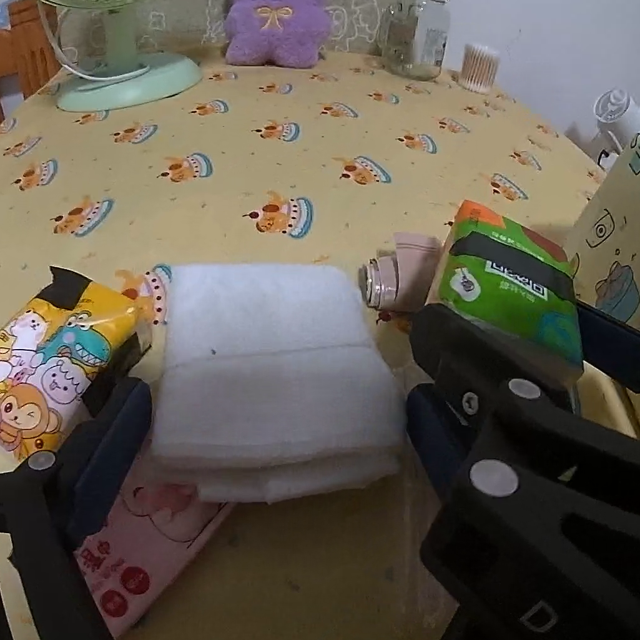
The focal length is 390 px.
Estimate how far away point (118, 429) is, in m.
0.08
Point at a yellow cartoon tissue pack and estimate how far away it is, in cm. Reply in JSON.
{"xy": [47, 374], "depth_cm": 10.6}
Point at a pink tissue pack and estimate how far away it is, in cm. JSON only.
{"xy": [147, 550], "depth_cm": 8.6}
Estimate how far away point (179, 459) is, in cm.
9.2
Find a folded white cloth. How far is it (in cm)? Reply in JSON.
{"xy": [272, 362], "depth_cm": 11.3}
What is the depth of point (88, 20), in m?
0.44
